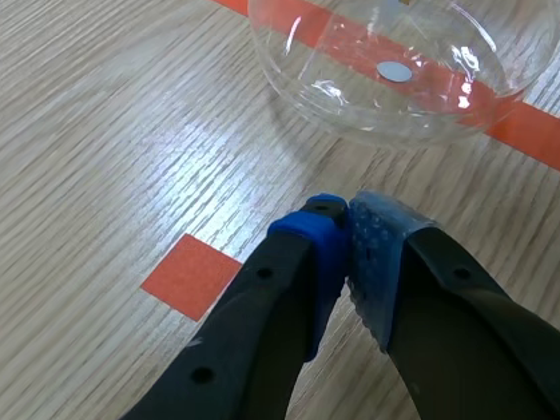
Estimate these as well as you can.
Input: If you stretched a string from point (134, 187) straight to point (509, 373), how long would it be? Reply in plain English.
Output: Between point (134, 187) and point (509, 373), the distance is 4.8 inches.
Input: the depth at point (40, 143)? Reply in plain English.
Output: From the viewpoint of this photo, point (40, 143) is 6.8 inches away.
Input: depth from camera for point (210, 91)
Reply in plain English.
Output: Looking through the camera, point (210, 91) is about 7.0 inches away.
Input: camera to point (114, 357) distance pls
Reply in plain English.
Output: The distance between the lens and point (114, 357) is 5.3 inches.
